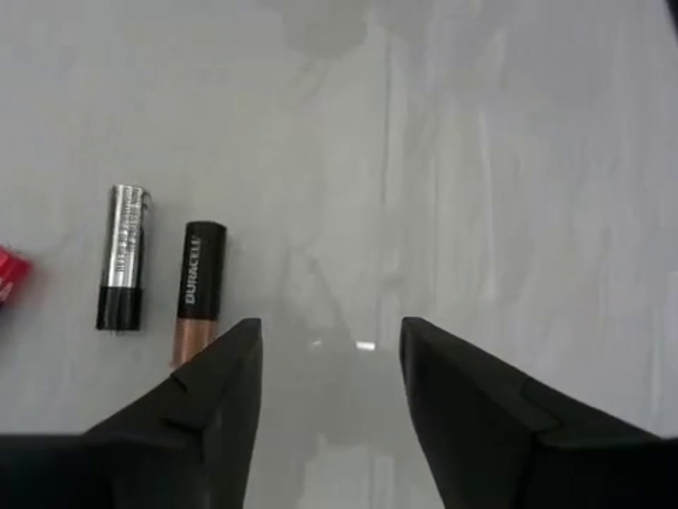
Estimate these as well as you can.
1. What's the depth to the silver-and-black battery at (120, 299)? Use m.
0.147 m.
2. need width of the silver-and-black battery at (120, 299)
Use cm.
1.3 cm.
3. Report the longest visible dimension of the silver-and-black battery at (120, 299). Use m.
0.048 m.
